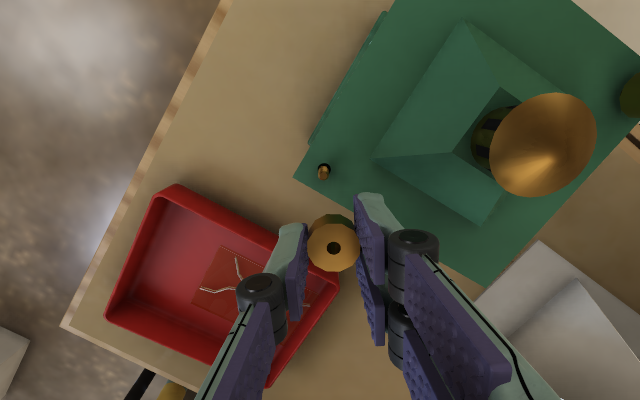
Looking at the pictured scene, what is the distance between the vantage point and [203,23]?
3.463 feet

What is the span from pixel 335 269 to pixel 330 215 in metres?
0.025

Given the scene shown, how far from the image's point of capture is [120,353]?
0.449 m

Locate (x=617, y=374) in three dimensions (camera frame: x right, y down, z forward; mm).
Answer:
(310, 182, 305)

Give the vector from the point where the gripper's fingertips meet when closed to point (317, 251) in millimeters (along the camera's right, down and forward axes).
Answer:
(-7, -1, 7)

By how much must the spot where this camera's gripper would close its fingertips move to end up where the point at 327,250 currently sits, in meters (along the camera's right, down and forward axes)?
(-0.002, -0.001, 0.007)

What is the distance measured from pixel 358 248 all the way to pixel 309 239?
0.075ft

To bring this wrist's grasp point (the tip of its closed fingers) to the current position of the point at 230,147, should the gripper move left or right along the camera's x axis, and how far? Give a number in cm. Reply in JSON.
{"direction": "left", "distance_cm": 11.2}

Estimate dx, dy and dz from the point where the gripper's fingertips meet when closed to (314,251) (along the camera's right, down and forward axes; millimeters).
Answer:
(-8, -1, 7)

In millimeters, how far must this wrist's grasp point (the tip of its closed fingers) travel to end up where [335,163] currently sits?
64

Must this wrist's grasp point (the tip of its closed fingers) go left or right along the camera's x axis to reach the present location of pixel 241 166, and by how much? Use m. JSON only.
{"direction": "left", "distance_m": 0.101}

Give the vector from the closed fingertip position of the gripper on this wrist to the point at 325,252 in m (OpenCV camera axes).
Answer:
(-0.003, 0.000, 0.007)

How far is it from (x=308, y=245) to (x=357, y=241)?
0.022 m

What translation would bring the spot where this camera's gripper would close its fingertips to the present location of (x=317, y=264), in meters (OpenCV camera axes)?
(-0.007, 0.006, 0.009)

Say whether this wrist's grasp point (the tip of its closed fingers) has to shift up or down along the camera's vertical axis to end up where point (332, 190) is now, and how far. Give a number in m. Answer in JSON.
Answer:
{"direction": "up", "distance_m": 0.030}

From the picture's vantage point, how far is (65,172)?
1.238 m

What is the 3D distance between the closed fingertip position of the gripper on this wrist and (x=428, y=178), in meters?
0.075

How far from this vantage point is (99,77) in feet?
3.666

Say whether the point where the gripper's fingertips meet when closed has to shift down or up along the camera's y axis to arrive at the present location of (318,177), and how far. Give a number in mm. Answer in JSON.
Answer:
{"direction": "up", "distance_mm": 38}

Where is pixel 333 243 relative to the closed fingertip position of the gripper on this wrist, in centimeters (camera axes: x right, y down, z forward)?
(0.1, -0.3, 1.8)
